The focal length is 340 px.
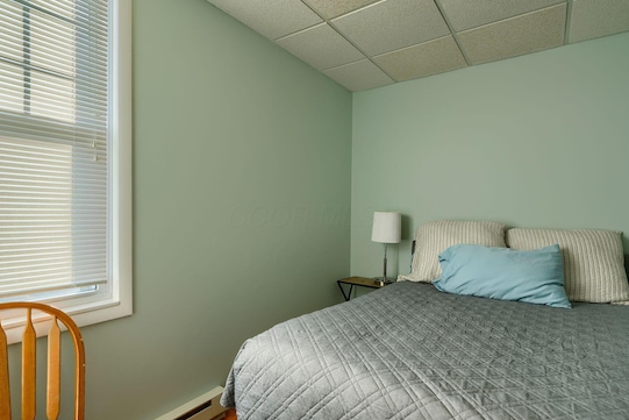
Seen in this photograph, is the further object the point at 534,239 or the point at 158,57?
the point at 534,239

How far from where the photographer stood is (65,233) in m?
1.40

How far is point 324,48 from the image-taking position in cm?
251

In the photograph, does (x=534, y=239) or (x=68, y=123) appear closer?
(x=68, y=123)

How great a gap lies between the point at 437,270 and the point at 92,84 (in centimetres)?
233

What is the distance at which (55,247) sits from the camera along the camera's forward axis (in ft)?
4.48

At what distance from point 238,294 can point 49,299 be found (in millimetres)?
1048

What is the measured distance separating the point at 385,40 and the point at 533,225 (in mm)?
1710

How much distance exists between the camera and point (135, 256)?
161 centimetres

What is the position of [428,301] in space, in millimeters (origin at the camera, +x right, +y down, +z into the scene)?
(642, 521, 1918)

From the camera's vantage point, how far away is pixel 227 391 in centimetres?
136

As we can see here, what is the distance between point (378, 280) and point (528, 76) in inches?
77.4

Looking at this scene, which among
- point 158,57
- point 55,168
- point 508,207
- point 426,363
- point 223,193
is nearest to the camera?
point 426,363

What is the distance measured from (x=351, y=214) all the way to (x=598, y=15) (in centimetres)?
220

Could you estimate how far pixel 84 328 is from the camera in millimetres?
1418

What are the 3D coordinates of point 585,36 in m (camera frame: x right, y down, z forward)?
(1.80, -1.15, 2.33)

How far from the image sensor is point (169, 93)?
5.80 feet

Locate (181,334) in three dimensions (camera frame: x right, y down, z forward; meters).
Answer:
(-0.74, 0.69, 1.83)

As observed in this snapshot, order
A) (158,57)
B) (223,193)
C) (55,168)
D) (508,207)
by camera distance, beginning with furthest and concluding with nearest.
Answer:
(508,207), (223,193), (158,57), (55,168)

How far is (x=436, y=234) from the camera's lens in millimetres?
2582

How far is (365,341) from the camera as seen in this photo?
4.29ft

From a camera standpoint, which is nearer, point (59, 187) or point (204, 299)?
point (59, 187)

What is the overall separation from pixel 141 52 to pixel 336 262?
7.38 feet
